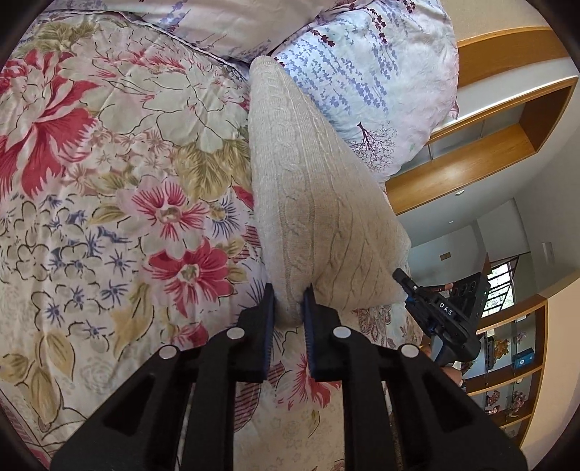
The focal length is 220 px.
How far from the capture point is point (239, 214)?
0.439 ft

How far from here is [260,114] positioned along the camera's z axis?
0.467ft

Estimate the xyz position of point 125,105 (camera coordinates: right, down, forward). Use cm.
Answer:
(-9.3, -7.5, 8.5)

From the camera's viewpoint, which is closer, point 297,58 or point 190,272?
point 190,272

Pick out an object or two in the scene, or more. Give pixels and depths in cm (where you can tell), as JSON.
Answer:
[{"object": "cream cable-knit garment", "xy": [308, 203]}, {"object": "floral quilt", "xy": [109, 181], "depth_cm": 7.1}]

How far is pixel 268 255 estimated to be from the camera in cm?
12.0

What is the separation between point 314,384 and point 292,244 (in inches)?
4.00

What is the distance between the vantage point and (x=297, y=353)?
131 mm

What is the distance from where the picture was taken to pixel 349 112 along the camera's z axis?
267mm

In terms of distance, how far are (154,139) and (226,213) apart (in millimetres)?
61

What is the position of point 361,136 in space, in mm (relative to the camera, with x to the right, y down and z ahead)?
(113, -156, 309)

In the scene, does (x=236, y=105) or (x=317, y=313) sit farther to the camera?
(x=236, y=105)

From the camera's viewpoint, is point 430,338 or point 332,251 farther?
point 430,338

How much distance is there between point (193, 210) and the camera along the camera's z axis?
0.356ft

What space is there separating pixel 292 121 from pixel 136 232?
0.116m

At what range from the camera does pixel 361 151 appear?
340 mm

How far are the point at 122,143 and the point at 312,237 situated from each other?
0.110 metres

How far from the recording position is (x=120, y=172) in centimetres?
7.7
